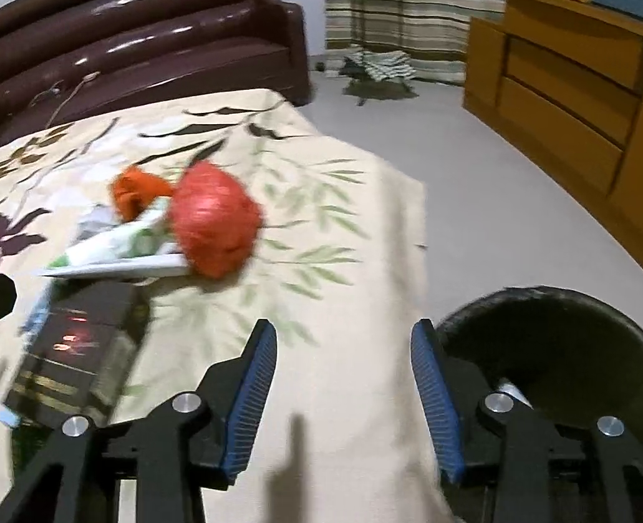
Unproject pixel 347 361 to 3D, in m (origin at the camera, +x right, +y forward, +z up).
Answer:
(0.011, 0.168, -0.044)

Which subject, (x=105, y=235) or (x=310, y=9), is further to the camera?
(x=310, y=9)

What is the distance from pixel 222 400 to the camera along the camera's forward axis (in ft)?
0.269

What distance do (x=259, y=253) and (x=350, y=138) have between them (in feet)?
4.877

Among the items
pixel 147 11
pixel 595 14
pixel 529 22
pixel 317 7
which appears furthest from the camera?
pixel 317 7

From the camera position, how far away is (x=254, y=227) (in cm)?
22.8

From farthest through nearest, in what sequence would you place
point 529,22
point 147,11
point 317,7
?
1. point 317,7
2. point 147,11
3. point 529,22

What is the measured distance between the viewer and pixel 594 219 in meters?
1.090

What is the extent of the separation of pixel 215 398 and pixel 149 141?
0.383 metres

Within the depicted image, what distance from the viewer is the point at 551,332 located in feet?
1.068

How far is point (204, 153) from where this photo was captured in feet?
1.087

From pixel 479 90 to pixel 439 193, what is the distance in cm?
72.0

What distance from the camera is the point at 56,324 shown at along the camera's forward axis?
0.547 feet

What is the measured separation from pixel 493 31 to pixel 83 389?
1.753m

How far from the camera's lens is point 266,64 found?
1658mm

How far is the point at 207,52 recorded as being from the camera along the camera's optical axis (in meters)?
1.700

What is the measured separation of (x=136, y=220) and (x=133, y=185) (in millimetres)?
30

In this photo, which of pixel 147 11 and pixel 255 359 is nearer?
pixel 255 359

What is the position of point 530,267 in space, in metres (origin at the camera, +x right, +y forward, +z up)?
(0.592, 0.982, -0.024)

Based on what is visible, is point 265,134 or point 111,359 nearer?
point 111,359

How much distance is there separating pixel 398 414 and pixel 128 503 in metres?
0.121

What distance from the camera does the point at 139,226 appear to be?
8.30 inches

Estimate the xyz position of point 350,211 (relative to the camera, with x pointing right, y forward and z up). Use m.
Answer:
(0.019, 0.244, 0.032)
